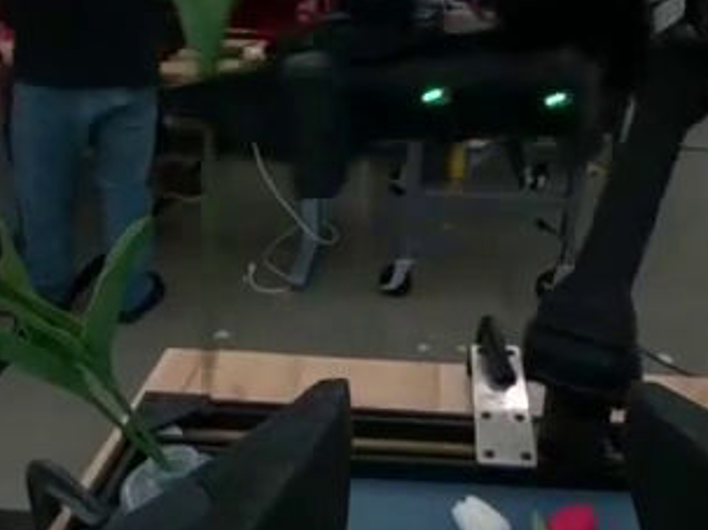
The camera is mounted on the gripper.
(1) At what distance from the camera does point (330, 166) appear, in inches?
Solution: Approximately 12.5 in
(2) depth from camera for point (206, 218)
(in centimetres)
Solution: Approximately 335.8 cm
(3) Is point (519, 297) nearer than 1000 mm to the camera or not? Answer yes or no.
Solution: No
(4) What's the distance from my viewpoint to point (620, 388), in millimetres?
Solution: Approximately 567 mm
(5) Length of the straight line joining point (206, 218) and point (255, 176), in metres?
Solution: Approximately 0.531 m
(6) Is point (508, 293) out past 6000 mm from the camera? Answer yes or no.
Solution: No
